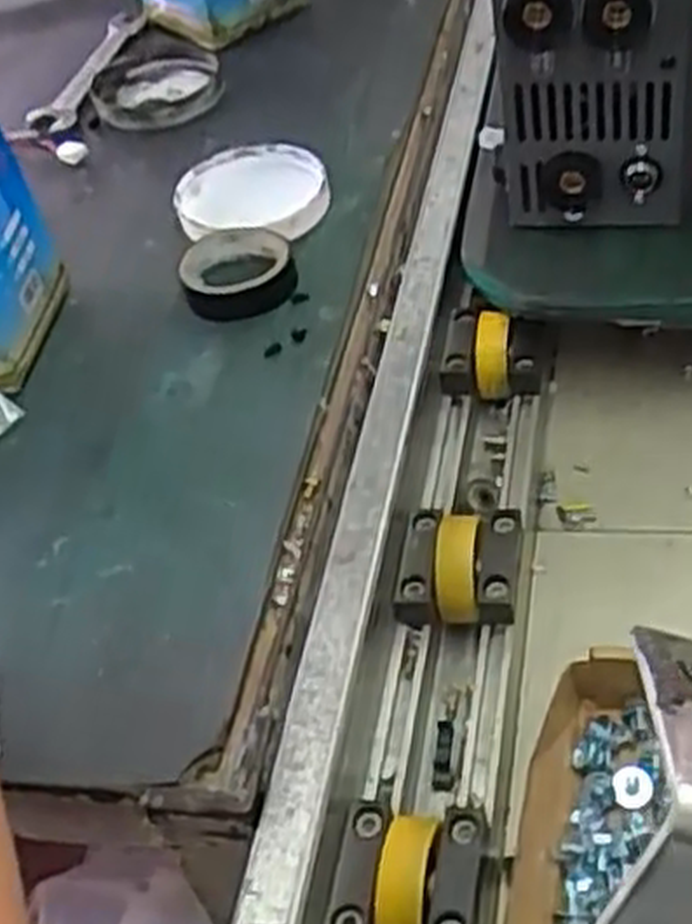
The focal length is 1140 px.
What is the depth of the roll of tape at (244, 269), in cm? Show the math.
Edges: (178, 275), (297, 275)
Physical size ≈ 6.3 cm
Size in the image = 297 − 178 = 119 px
Depth = focal length × physical size ÷ size in the image = 1140 × 6.3 ÷ 119 = 60.4 cm
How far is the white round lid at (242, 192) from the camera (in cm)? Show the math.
Edges: (173, 194), (331, 194)
Physical size ≈ 9.1 cm
Size in the image = 331 − 173 = 158 px
Depth = focal length × physical size ÷ size in the image = 1140 × 9.1 ÷ 158 = 65.7 cm
